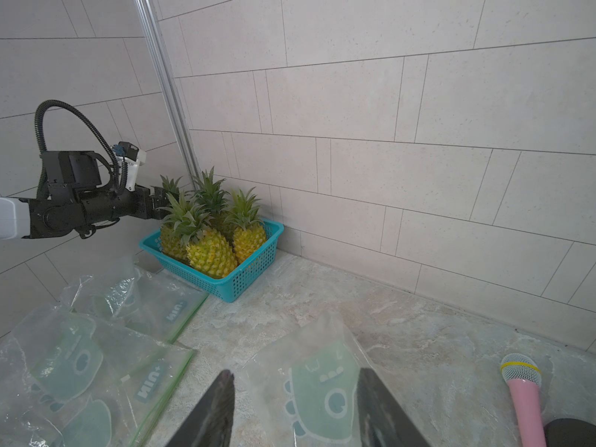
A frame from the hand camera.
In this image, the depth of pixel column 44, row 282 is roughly 60.3 cm.
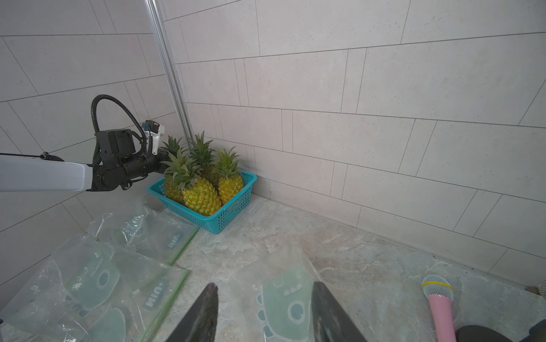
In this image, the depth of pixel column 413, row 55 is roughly 36.4 cm.
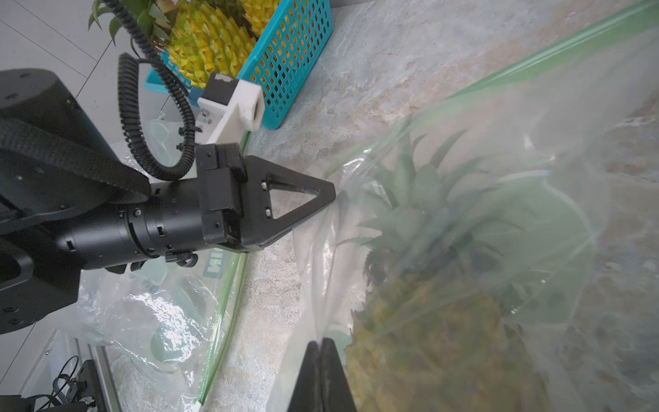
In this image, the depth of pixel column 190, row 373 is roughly 30.3 cm.
